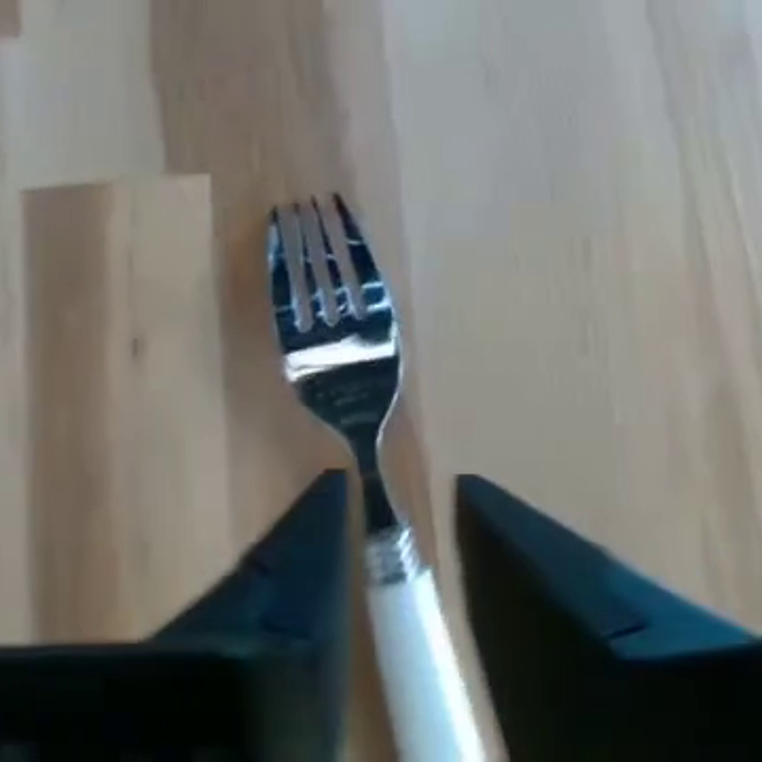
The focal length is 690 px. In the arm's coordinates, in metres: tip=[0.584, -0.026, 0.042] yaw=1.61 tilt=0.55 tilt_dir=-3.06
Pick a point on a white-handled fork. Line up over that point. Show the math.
White-handled fork: pixel (339, 337)
Where the gripper would land: (408, 501)
Offset right in the image ≈ -0.014 m
Offset up in the image ≈ 0.032 m
Image right, in the arm's axes = (cos(yaw), sin(yaw)) = (cos(1.61), sin(1.61)) = (-0.039, 0.999)
Image up, in the arm's axes = (-sin(yaw), cos(yaw)) = (-0.999, -0.039)
Move = offset right × image right + offset up × image up = -0.014 × (-0.039, 0.999) + 0.032 × (-0.999, -0.039) = (-0.031, -0.015) m
Goal = tip + move = (0.584, -0.026) + (-0.031, -0.015) = (0.553, -0.041) m
Distance to move = √((-0.031)² + (-0.015)²) = 0.034 m
Already lined up (within 0.02 m)? 0.034 ≥ 0.02, so no
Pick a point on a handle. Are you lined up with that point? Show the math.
Handle: pixel (401, 623)
Where the gripper would land: (408, 501)
Offset right in the image ≈ -0.002 m
Offset up in the image ≈ -0.023 m
Image right, in the arm's axes = (cos(yaw), sin(yaw)) = (cos(1.61), sin(1.61)) = (-0.039, 0.999)
Image up, in the arm's axes = (-sin(yaw), cos(yaw)) = (-0.999, -0.039)
Move = offset right × image right + offset up × image up = -0.002 × (-0.039, 0.999) + (-0.023) × (-0.999, -0.039) = (0.023, -0.001) m
Goal = tip + move = (0.584, -0.026) + (0.023, -0.001) = (0.607, -0.027) m
Distance to move = √(0.023² + (-0.001)²) = 0.023 m
Lined up (within 0.02 m)? 0.023 ≥ 0.02, so no
